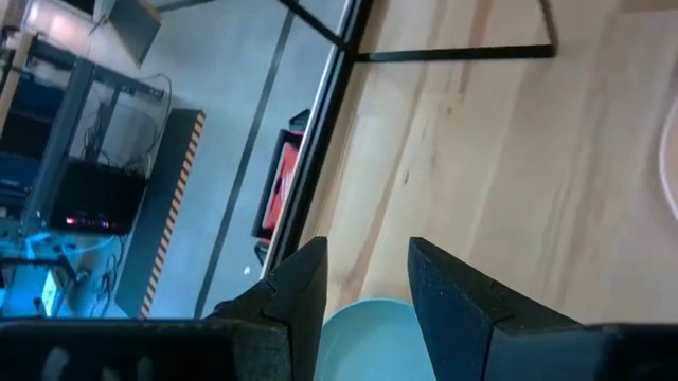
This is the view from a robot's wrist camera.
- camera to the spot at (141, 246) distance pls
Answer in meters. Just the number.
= 2.465
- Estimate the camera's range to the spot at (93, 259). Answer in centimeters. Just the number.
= 293.0
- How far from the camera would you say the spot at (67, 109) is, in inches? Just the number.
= 96.4
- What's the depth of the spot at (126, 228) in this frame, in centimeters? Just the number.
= 258.6
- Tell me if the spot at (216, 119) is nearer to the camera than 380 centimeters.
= yes
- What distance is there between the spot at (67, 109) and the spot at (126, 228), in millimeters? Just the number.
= 947
